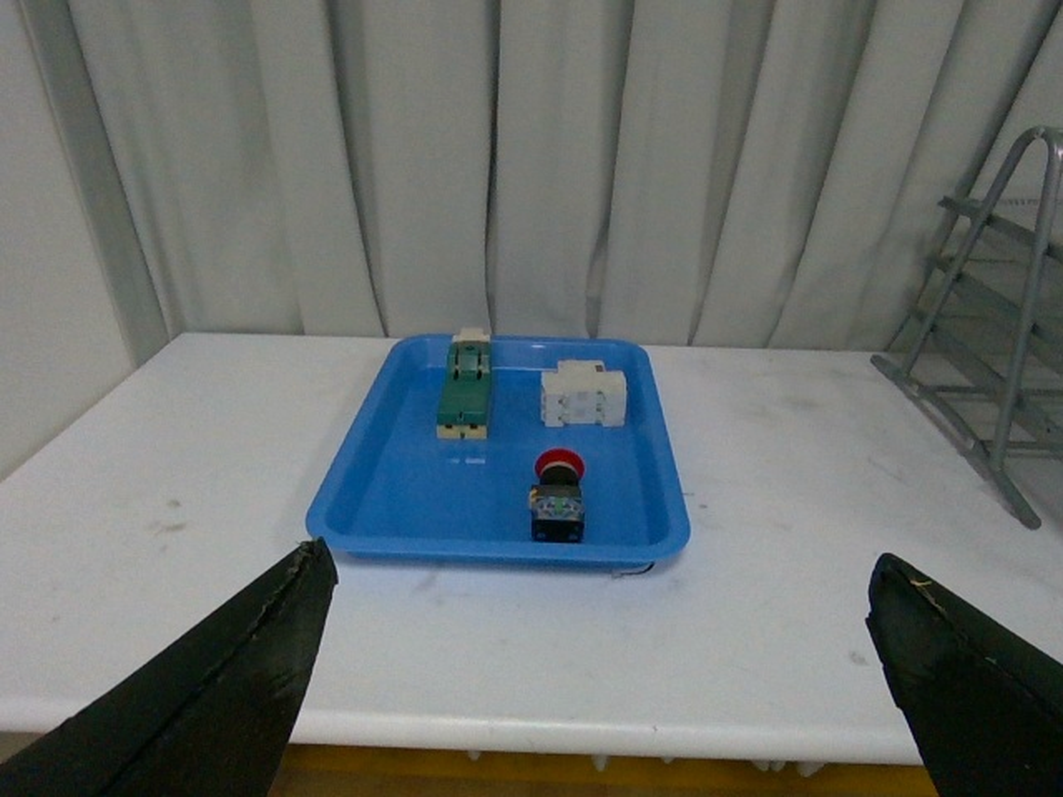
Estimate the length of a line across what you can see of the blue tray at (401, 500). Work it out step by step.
True size ≈ 26.4 cm
Edge pixels: (344, 440), (674, 458)
Size in the image = sqrt((674 - 344)^2 + (458 - 440)^2) = 330 px
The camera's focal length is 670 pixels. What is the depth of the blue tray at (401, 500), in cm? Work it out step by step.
Distance from the camera = focal length * true size / size in the image = 670 * 26.4 / 330 = 53.6 cm
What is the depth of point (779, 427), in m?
0.620
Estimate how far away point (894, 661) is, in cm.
9.3
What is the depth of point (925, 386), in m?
0.656
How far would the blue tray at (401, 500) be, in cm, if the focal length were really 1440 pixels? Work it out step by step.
Distance from the camera = focal length * true size / size in the image = 1440 * 26.4 / 330 = 115.2 cm
